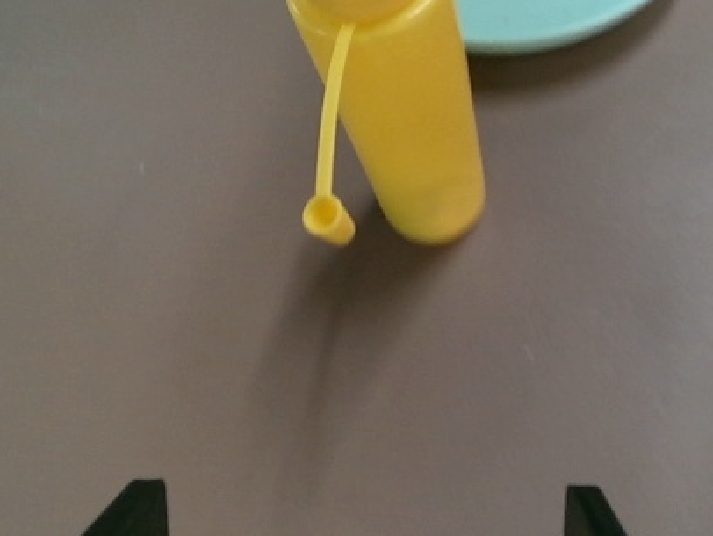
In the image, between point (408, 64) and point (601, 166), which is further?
point (601, 166)

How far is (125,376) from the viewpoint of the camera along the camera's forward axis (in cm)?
31.0

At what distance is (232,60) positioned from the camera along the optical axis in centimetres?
37.5

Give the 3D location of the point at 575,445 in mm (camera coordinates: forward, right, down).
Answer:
(251, 82, 67)

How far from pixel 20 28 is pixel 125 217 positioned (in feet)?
0.559

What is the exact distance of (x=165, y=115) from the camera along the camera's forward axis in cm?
36.9

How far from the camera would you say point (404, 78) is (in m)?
0.194

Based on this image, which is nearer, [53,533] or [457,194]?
[457,194]

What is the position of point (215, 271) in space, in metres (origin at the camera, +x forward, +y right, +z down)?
(0.321, -0.065, 0.001)

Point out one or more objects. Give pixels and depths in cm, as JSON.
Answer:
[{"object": "yellow squeeze bottle", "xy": [381, 88], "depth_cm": 19.7}]

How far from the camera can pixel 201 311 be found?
31.4cm

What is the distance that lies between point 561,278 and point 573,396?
0.050 m

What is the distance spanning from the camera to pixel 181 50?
38.7cm

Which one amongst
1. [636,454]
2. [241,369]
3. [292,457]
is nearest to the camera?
[636,454]

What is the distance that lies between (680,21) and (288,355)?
0.802 ft

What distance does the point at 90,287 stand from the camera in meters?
0.335

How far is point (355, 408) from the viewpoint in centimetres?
27.7

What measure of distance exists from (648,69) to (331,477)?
23.3cm
